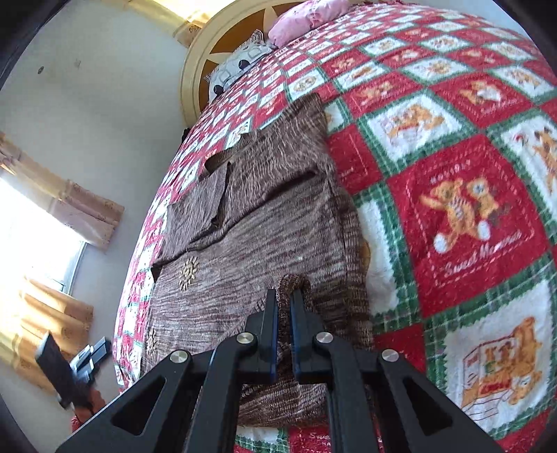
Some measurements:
Q1. Which object lies further away from the lens, point (139,89) or point (314,304)?
A1. Point (139,89)

Q2. Which object lies further away from the lens, point (98,220) or point (315,358)?
A2. Point (98,220)

Q3. Which object lies further away from the lens, point (352,152) or point (305,128)?
A3. Point (305,128)

Q4. How far is point (139,89) located from point (98,220)?
A4. Approximately 126.2 cm

Q5. From where this photo was taken, how far away is point (223,166)?
A5. Approximately 34.6 cm

Q6. how far is it point (314,304) to point (352,152)
A6. Approximately 13.0 cm

